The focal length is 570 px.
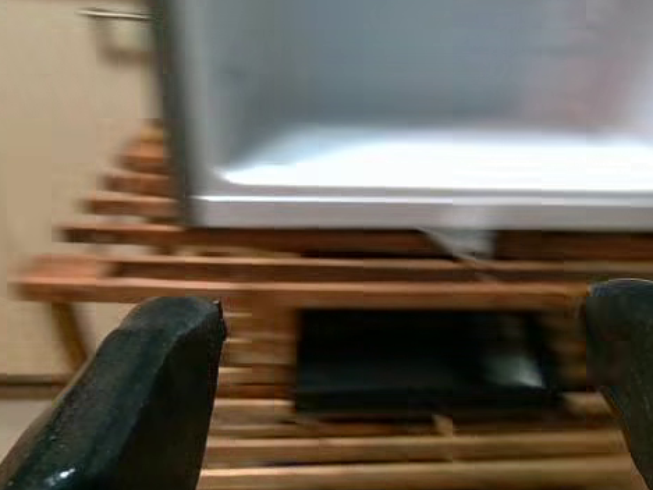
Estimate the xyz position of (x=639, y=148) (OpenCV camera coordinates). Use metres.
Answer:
(0.278, -0.086, 0.481)

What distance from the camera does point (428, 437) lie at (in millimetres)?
498

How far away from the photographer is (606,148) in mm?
499

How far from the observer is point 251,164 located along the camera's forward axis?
0.436m

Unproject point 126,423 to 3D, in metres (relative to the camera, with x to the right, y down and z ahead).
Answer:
(-0.022, 0.020, 0.063)

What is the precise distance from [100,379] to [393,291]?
12.33 inches

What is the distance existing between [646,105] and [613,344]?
47.8 centimetres

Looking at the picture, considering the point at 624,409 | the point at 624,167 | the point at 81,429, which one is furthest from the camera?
the point at 624,167

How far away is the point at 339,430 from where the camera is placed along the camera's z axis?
0.512 m

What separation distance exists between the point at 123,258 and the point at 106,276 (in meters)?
0.020

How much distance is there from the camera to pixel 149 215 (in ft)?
1.518

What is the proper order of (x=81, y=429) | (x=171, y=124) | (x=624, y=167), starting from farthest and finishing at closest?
(x=624, y=167) > (x=171, y=124) > (x=81, y=429)

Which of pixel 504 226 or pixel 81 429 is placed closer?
pixel 81 429

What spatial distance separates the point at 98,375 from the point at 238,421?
1.576 ft

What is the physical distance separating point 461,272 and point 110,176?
0.310 metres

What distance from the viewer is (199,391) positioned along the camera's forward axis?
0.086 m

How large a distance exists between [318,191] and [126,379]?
0.355 meters

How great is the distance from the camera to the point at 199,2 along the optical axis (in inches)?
14.00

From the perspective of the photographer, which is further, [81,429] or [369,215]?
[369,215]

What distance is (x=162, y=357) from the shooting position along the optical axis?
72 mm

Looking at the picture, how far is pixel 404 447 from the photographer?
1.619 ft

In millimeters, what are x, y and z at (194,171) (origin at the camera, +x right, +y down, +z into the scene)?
(-92, -51, 401)

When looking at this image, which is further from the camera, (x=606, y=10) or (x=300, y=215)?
(x=606, y=10)
